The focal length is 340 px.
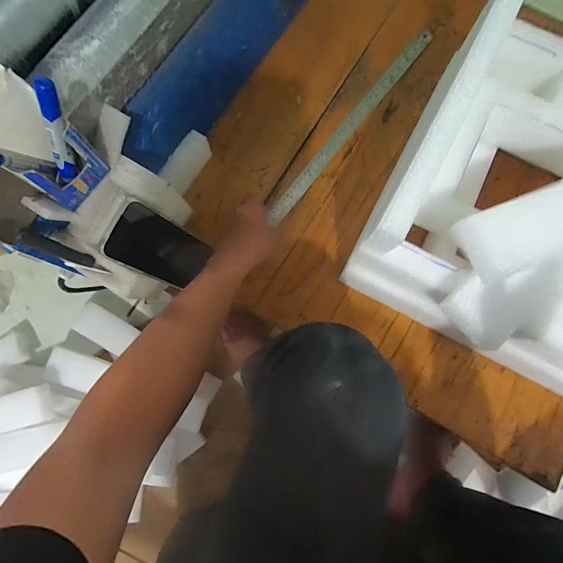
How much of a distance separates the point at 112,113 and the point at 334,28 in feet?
1.65

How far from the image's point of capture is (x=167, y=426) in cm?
34.4

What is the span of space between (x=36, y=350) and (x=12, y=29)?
0.82 metres

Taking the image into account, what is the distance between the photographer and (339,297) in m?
0.57

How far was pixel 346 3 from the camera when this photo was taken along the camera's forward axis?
67.4 centimetres

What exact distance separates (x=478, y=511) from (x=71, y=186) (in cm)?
72.2

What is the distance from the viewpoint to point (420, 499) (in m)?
0.56

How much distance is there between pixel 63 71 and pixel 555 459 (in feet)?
2.65

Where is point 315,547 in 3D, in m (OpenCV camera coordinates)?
(0.043, 0.335, 0.435)

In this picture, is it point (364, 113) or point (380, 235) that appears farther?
point (364, 113)

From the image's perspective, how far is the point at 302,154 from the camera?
2.024 feet

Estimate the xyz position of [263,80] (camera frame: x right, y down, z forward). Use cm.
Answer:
(-3.3, -37.7, 64.6)

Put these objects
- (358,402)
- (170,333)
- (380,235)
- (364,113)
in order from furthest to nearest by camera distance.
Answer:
(364,113) → (380,235) → (170,333) → (358,402)

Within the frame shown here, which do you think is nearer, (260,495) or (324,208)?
(260,495)

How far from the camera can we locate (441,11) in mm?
713

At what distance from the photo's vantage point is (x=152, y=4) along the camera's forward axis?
1.253 ft

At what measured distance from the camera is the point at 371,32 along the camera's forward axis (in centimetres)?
66.2

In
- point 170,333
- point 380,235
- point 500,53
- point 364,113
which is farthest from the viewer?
point 364,113

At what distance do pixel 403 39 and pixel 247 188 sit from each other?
16.29 inches

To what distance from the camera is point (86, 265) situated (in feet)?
1.42

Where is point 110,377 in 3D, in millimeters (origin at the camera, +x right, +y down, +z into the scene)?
(-159, 89, 320)

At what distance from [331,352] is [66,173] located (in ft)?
1.08
